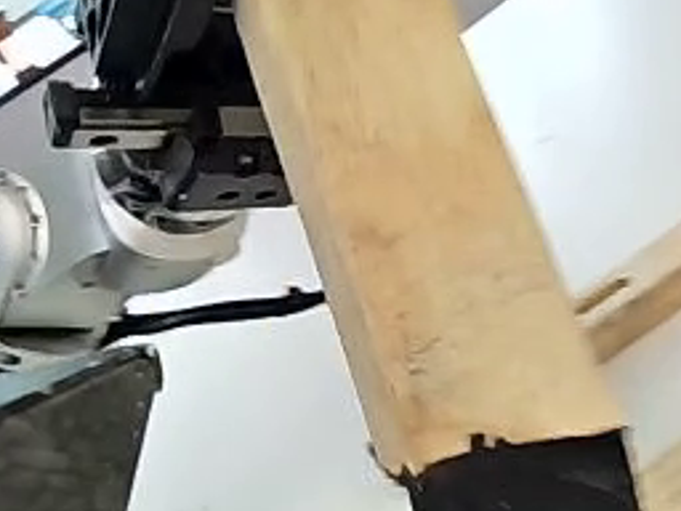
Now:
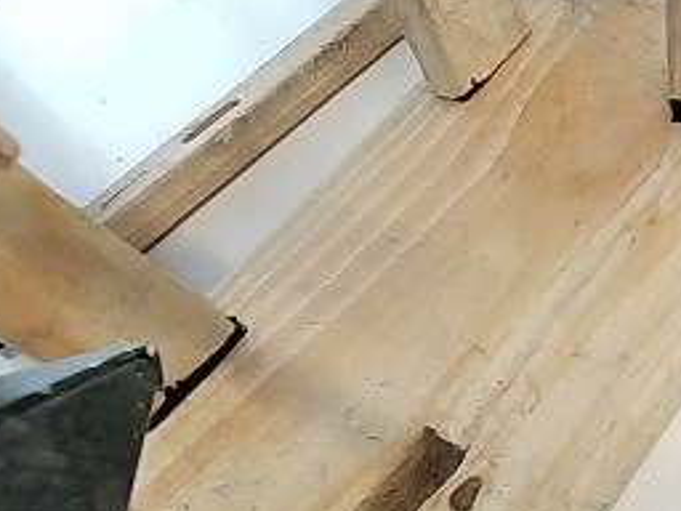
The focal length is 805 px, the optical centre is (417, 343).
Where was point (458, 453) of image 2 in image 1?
out of view
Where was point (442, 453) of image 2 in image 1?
out of view
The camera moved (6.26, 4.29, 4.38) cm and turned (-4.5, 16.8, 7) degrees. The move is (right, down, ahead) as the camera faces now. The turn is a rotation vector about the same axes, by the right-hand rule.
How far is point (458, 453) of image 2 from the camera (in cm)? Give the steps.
In image 1: out of view, so can't triangulate
Estimated depth ≈ 16.6 cm
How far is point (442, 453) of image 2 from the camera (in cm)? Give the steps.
In image 1: out of view, so can't triangulate
Estimated depth ≈ 16.8 cm
